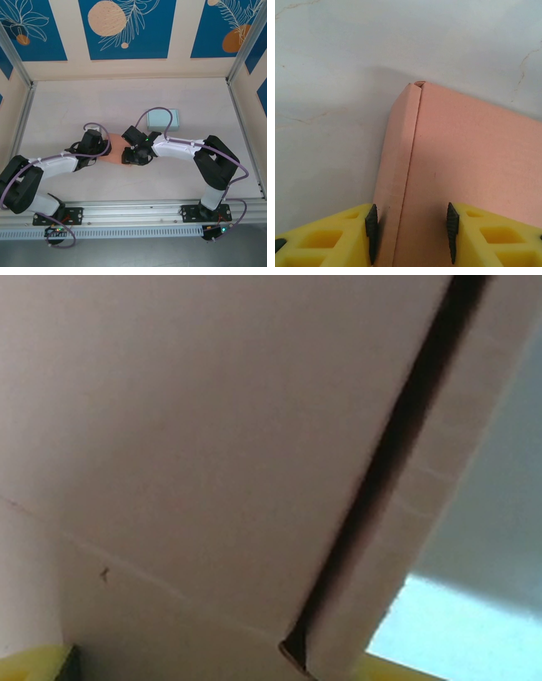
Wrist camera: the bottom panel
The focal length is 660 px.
The lateral offset of the paper box @ (93,295) from the gripper fingertips is 0.012 metres to the left.
Viewed through the wrist-mounted camera, the paper box @ (93,295) is displaced vertically from the gripper's boresight by 0.054 metres up.
